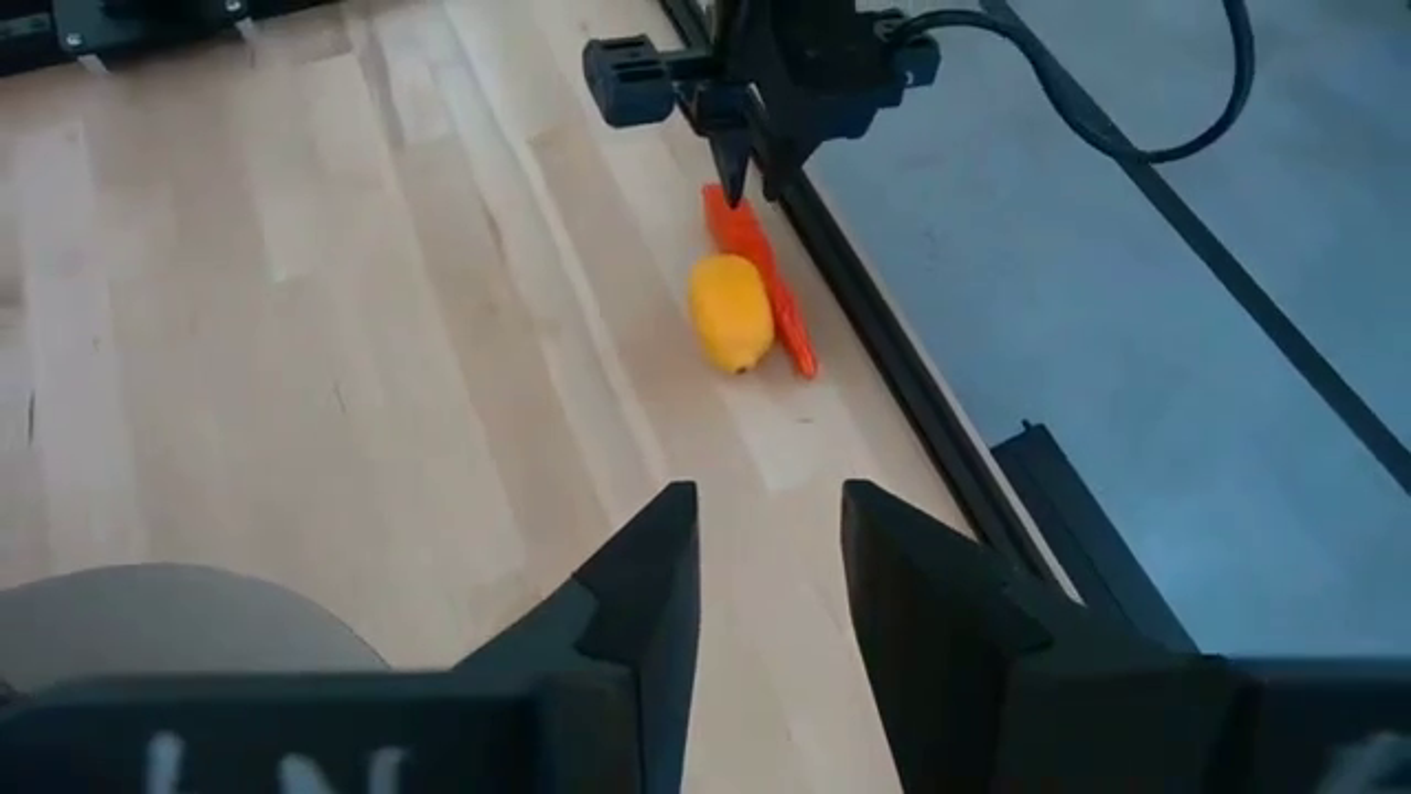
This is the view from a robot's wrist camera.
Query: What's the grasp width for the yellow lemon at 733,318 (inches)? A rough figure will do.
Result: 2 inches.
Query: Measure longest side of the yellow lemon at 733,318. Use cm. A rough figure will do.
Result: 7 centimetres.
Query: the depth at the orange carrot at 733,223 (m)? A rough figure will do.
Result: 0.46 metres.
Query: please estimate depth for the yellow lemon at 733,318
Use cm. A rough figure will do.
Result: 42 centimetres.
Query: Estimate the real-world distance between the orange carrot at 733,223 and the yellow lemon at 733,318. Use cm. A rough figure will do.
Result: 8 centimetres.
